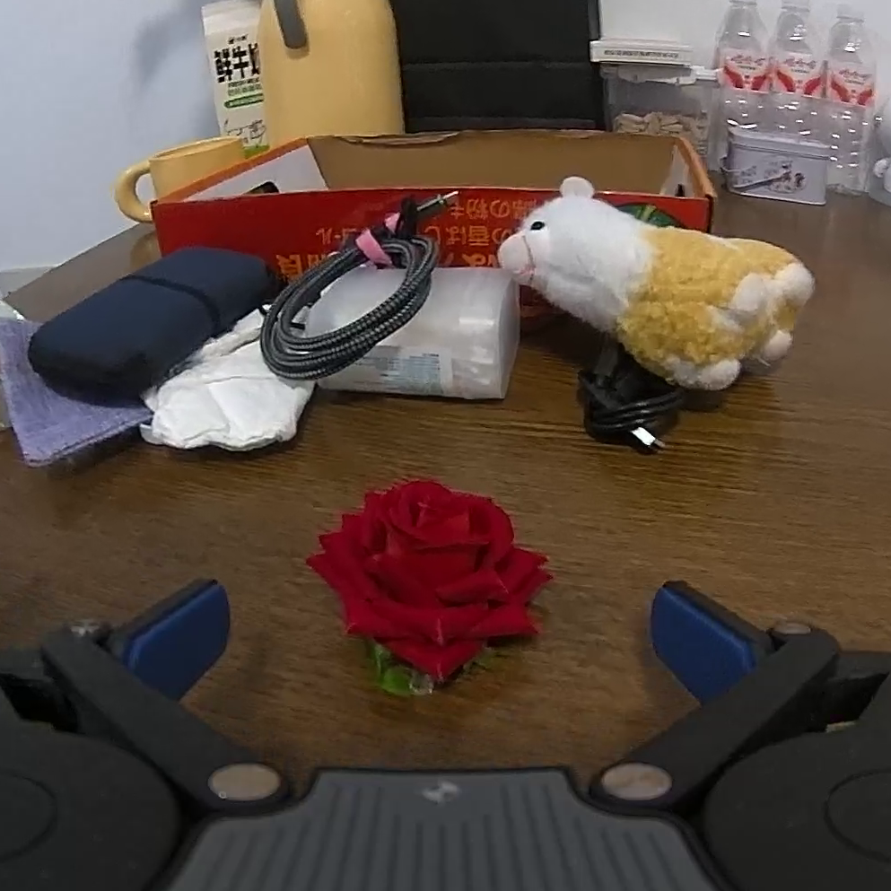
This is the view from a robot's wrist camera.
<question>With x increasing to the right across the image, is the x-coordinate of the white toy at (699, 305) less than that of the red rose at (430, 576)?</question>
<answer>no</answer>
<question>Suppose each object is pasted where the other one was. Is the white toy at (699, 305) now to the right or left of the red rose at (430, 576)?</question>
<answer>left</answer>
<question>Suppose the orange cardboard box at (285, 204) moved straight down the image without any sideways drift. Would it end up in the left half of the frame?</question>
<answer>yes</answer>
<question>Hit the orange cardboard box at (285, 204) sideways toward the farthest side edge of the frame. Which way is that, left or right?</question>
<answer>right</answer>
